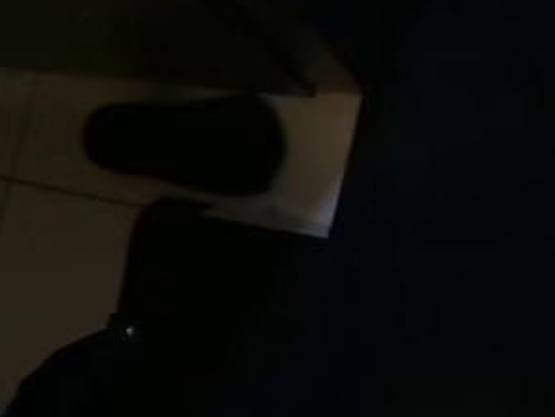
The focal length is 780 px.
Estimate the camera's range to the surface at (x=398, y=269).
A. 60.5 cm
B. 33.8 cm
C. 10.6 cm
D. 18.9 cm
A. 60.5 cm
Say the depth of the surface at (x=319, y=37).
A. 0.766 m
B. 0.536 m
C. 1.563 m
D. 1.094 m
B. 0.536 m
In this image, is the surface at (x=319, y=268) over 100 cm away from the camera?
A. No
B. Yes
A. No
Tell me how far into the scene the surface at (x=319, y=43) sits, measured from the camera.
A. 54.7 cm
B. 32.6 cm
A. 54.7 cm
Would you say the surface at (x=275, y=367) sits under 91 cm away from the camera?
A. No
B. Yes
B. Yes
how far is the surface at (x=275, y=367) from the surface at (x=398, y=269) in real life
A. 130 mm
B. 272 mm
A. 130 mm
